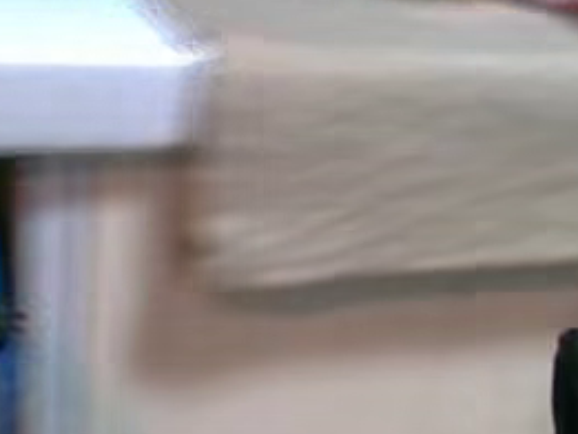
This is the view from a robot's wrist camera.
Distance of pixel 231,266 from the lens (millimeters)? Maybe 377 mm.
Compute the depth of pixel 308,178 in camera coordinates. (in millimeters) Roughly 374 mm from the viewpoint.
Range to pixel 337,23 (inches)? 16.1 in, roughly.
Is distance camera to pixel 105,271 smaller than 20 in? yes
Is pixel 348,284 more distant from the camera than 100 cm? no
